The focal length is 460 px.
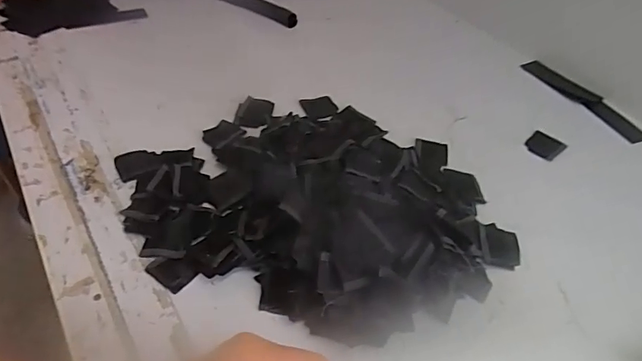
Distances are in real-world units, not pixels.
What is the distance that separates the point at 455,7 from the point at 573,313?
2.474 ft

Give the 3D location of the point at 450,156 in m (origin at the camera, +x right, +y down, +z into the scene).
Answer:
(0.187, -0.035, 0.670)

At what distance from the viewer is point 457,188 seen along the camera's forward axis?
23.87 inches

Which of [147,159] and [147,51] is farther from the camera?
[147,51]

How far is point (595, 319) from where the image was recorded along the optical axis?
50.4 cm

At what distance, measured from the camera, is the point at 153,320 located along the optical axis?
45.5 cm

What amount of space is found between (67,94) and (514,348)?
2.292 ft

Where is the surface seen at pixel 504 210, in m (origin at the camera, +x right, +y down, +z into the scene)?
(0.237, 0.039, 0.602)

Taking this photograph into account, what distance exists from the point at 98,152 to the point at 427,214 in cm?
44.1

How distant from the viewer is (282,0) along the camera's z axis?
1088 mm

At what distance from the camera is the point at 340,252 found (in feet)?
1.440

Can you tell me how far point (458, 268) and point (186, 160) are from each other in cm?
36.7

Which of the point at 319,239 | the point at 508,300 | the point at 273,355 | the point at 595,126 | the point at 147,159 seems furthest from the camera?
the point at 595,126

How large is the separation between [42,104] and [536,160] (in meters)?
0.743

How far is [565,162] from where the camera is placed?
0.686 metres

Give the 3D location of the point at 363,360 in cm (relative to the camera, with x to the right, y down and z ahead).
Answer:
(3.9, 16.8, 43.0)

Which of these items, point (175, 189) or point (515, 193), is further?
point (515, 193)

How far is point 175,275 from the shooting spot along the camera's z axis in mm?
480

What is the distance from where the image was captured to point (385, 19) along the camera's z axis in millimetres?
1077

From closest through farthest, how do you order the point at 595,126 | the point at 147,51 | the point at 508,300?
the point at 508,300, the point at 595,126, the point at 147,51

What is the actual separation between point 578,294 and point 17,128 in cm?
76.1

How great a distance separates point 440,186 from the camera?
597mm
